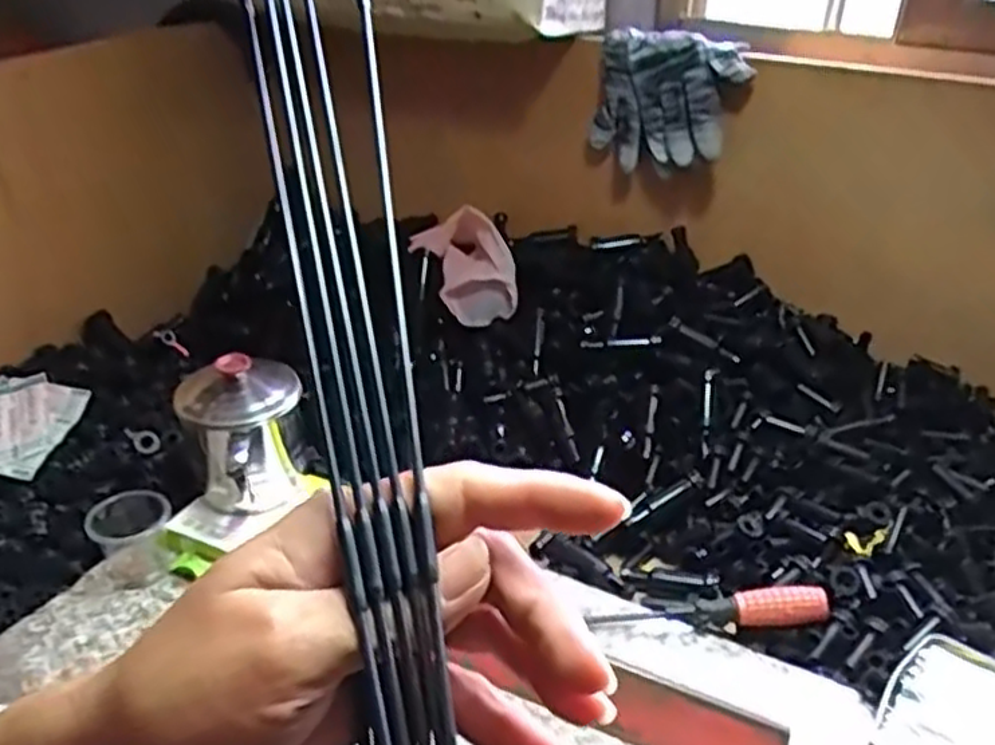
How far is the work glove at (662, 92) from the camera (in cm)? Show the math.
Opposite edges: (600, 74), (756, 73)
Actual size ~ 13.1 cm
Size in the image = sqrt((756 - 600)**2 + (74 - 73)**2) = 156 px
Focal length ~ 860 px
Distance = focal length * actual size / size in the image = 860 * 13.1 / 156 = 72.2 cm
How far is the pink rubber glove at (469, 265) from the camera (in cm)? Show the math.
Opposite edges: (441, 222), (506, 319)
Actual size ~ 11.3 cm
Size in the image = sqrt((506 - 441)**2 + (319 - 222)**2) = 117 px
Distance = focal length * actual size / size in the image = 860 * 11.3 / 117 = 83.1 cm
